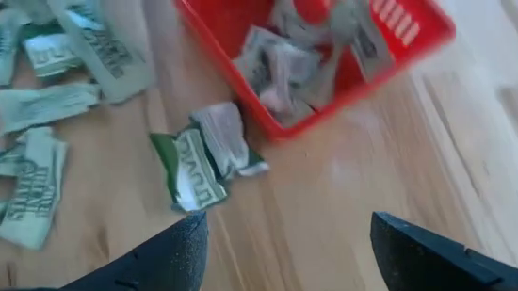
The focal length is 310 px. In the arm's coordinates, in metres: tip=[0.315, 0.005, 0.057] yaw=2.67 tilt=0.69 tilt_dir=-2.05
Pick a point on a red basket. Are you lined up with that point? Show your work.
Red basket: at (220, 19)
Spot straight below the gripper: (283, 241)
Offset right in the image ≈ -0.042 m
Offset up in the image ≈ 0.151 m
Image right, in the arm's axes = (cos(yaw), sin(yaw)) = (cos(2.67), sin(2.67)) = (-0.891, 0.454)
Image up, in the arm's axes = (-sin(yaw), cos(yaw)) = (-0.454, -0.891)
Move = offset right * image right + offset up * image up = -0.042 * (-0.891, 0.454) + 0.151 * (-0.454, -0.891) = (-0.031, -0.154) m
New position = tip + move = (0.315, 0.005) + (-0.031, -0.154) = (0.284, -0.149) m
Distance to move = sqrt((-0.031)^2 + (-0.154)^2) = 0.157 m
Lined up (within 0.02 m)? 0.157 >= 0.02, so no
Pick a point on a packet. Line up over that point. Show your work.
Packet: at (47, 45)
Spot straight below the gripper: (283, 241)
Offset right in the image ≈ -0.150 m
Offset up in the image ≈ 0.119 m
Image right, in the arm's axes = (cos(yaw), sin(yaw)) = (cos(2.67), sin(2.67)) = (-0.891, 0.454)
Image up, in the arm's axes = (-sin(yaw), cos(yaw)) = (-0.454, -0.891)
Move = offset right * image right + offset up * image up = -0.150 * (-0.891, 0.454) + 0.119 * (-0.454, -0.891) = (0.080, -0.174) m
New position = tip + move = (0.315, 0.005) + (0.080, -0.174) = (0.395, -0.169) m
Distance to move = sqrt(0.080^2 + (-0.174)^2) = 0.192 m
Lined up already (within 0.02 m)? 0.192 >= 0.02, so no
